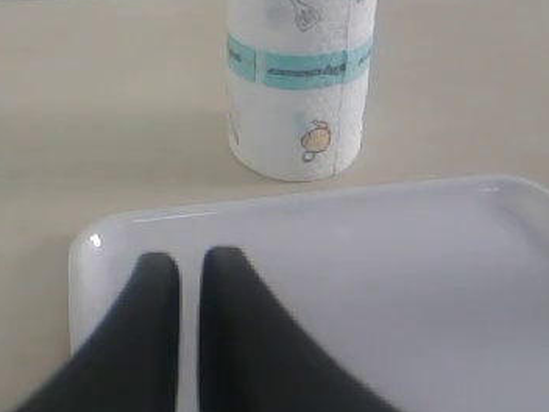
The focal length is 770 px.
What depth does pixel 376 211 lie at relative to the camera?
42.4 centimetres

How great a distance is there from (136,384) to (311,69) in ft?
1.11

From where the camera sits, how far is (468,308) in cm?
37.7

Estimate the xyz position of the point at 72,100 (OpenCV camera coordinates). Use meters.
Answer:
(-0.137, -0.071, 0.507)

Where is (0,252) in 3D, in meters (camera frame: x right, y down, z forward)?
(-0.142, 0.024, 0.390)

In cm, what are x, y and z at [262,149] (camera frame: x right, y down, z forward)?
(-0.7, -3.2, 43.9)

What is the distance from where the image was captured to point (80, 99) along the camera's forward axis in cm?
50.9

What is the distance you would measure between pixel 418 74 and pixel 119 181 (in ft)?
0.77

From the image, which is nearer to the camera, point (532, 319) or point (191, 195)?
point (532, 319)

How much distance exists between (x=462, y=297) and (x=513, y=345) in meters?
0.03

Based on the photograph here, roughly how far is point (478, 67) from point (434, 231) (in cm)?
19.1

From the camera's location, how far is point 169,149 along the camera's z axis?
0.47 meters

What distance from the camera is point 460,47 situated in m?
0.59

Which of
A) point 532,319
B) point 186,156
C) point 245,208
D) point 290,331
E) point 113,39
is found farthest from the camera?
point 113,39

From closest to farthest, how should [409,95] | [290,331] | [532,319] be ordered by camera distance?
[290,331], [532,319], [409,95]

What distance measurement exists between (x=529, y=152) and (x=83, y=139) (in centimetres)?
27.1

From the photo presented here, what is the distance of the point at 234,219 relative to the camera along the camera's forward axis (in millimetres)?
409

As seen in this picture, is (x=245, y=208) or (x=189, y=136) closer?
(x=245, y=208)

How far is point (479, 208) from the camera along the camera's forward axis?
0.43 metres

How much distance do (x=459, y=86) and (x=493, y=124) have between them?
48 mm

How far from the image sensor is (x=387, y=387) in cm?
33.9

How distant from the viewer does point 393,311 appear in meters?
0.37

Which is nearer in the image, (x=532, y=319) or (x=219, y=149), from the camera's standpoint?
(x=532, y=319)
